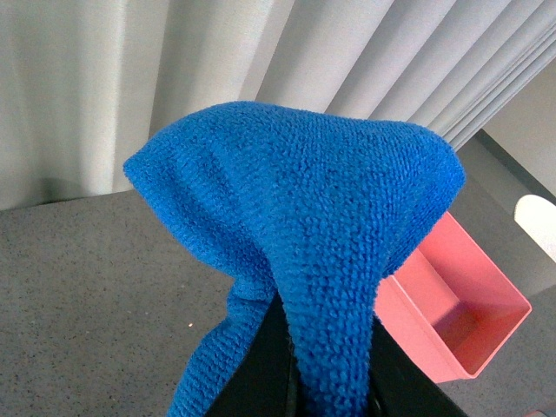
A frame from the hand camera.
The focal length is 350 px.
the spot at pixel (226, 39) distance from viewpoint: 0.42 meters.
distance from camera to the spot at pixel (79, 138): 0.47 meters.
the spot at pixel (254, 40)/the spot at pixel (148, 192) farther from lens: The spot at pixel (254, 40).
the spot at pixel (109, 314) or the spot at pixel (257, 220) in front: The spot at pixel (257, 220).
